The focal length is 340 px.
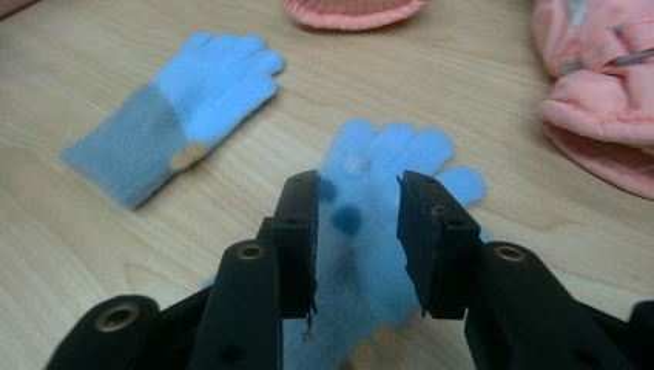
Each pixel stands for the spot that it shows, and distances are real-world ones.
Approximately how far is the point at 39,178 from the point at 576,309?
23.7 cm

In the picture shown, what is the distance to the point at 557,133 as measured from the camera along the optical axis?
162mm

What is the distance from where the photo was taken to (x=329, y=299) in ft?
0.446

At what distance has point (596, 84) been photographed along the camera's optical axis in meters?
0.142

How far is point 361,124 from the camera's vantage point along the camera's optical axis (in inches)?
7.25

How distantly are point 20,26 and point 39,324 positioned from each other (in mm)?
256

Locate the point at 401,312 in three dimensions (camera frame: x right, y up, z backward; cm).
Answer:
(3.0, -5.0, -13.2)

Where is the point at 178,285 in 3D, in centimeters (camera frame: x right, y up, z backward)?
(-6.4, -4.4, -14.4)

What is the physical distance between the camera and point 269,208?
161 millimetres

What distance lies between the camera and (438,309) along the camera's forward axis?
7.7 cm

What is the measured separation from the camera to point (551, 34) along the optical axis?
0.594 feet

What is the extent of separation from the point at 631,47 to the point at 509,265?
0.473ft

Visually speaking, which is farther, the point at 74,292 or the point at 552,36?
the point at 552,36

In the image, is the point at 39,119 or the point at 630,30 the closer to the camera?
the point at 630,30

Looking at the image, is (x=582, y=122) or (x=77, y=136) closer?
(x=582, y=122)

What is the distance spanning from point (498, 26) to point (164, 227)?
24.1 cm

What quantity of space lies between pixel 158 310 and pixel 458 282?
61mm

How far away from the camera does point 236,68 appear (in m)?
0.206

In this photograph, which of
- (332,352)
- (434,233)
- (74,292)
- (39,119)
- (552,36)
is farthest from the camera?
(39,119)

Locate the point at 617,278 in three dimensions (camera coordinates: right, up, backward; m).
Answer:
(0.116, -0.037, -0.133)

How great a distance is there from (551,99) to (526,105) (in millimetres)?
31

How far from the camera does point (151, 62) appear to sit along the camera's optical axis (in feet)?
0.756

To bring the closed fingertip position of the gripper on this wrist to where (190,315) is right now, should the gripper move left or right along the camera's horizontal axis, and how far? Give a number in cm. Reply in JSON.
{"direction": "left", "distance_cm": 3.5}

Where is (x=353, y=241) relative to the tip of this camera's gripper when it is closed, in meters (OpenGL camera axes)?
(0.003, -0.019, -0.036)

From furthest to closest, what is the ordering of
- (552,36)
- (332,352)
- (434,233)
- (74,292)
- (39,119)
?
(39,119), (552,36), (74,292), (332,352), (434,233)

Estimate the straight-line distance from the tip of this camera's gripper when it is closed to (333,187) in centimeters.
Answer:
5.2

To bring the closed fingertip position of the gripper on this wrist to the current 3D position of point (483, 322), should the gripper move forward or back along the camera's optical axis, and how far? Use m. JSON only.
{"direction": "back", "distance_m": 0.050}
